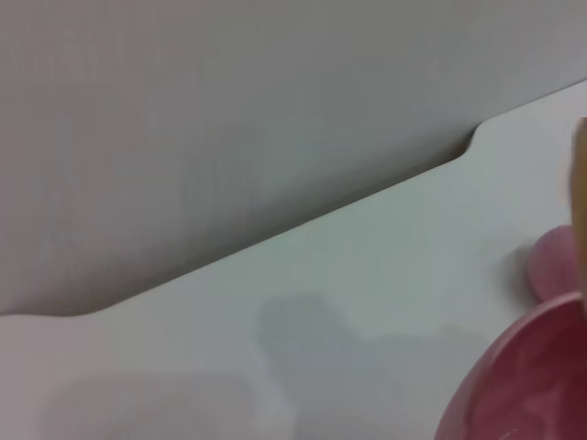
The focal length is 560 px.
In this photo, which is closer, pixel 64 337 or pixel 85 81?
pixel 85 81

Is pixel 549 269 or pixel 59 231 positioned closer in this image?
pixel 59 231

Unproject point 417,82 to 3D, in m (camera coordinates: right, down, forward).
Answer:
(0.090, -0.096, 0.388)

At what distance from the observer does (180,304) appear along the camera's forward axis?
335 mm

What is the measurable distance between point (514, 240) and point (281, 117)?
19.4 centimetres

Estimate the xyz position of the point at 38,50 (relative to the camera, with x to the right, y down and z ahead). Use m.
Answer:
(-0.098, -0.068, 0.222)

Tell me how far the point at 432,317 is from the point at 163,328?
0.164 m

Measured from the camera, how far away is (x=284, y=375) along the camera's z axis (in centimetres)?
31.4

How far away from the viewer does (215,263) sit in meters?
0.359

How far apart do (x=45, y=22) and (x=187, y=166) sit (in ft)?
0.381

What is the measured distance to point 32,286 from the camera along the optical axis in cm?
31.6

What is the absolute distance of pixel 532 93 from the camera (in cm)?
50.3

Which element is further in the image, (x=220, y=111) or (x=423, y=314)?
(x=423, y=314)

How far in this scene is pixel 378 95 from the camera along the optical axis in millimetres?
372

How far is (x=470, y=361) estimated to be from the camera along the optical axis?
1.095 feet

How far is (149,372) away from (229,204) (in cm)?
11.7

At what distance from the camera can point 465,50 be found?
0.393 metres

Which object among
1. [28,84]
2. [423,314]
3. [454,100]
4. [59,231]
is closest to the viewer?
[28,84]

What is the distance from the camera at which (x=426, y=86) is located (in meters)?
0.398

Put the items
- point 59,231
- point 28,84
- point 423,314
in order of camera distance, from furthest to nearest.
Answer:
point 423,314, point 59,231, point 28,84

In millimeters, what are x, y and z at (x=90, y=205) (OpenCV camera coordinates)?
(-104, -9, 297)

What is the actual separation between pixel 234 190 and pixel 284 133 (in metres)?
0.049

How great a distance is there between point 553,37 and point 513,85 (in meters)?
0.046
